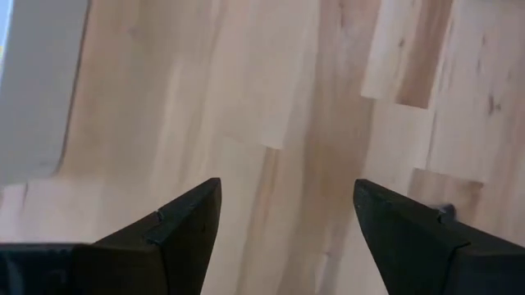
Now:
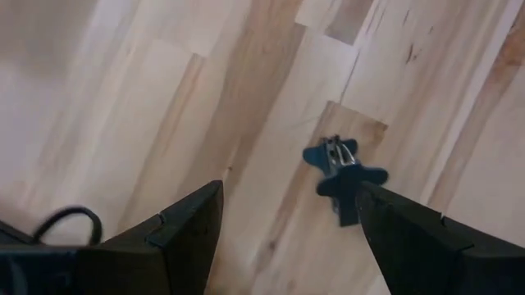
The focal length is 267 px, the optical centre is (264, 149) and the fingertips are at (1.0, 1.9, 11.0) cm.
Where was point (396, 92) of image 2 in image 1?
[487, 146]
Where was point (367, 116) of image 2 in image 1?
[460, 178]
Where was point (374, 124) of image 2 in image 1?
[468, 184]
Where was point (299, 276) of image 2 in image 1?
out of view
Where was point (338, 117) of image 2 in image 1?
[428, 183]
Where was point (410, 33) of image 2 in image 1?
[487, 81]
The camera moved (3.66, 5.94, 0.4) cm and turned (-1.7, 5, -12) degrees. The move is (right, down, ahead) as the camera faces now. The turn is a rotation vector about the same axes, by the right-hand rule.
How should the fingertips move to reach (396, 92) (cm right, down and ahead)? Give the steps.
Same point in image 1: (487, 146)
Lens distortion: small
Without the rotation = (487, 146) rotated by (1.7, -5, 12) degrees = (447, 180)
Shift in y = 180 − 92 = 88 px
Pixels from centre = 180 − 149 = 31 px
Depth = (focal length × move down − pixels from centre × move ahead) / shift = (267 × 5.94 − 31 × 0.4) / 88 = (1585.98 − 12.4) / 88 = 1573.58 / 88 = 17.9 cm
Right of the camera = (x − centre x) × depth / focal length = (396 − 264) × 17.9 / 267 = 8.8 cm
Down from the camera = (y − centre y) × depth / focal length = (92 − 149) × 17.9 / 267 = -3.8 cm
From the fingertips = (right, down, depth) − fingertips = (8.8, -3.8, 17.9) − (1.0, 1.9, 11.0) = (7.8, -5.7, 6.9) cm
Would closing now pinch that exact spot? no
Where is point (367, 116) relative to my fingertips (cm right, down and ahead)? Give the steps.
Same point in image 1: (460, 178)
Lens distortion: small
Without the rotation = (460, 178) rotated by (1.7, -5, 12) degrees = (417, 204)
Shift in y = 204 − 116 = 88 px
Pixels from centre = 204 − 149 = 55 px
Depth = (focal length × move down − pixels from centre × move ahead) / shift = (267 × 5.94 − 55 × 0.4) / 88 = (1585.98 − 22) / 88 = 1563.98 / 88 = 17.8 cm
Right of the camera = (x − centre x) × depth / focal length = (367 − 264) × 17.8 / 267 = 6.9 cm
Down from the camera = (y − centre y) × depth / focal length = (116 − 149) × 17.8 / 267 = -2.2 cm
From the fingertips = (right, down, depth) − fingertips = (6.9, -2.2, 17.8) − (1.0, 1.9, 11.0) = (5.9, -4.1, 6.8) cm
Would closing now pinch that exact spot? no
